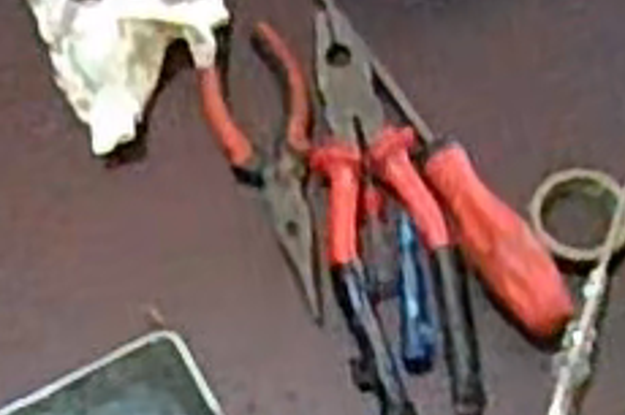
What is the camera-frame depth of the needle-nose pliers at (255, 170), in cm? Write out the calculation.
Edges: (198, 66), (323, 314)
Physical span across the line of sight ≈ 13.1 cm
Apparent span = sqrt((323 - 198)^2 + (314 - 66)^2) = 278 px
Focal length ≈ 1530 px
Distance = focal length * physical span / apparent span = 1530 * 13.1 / 278 = 72.1 cm
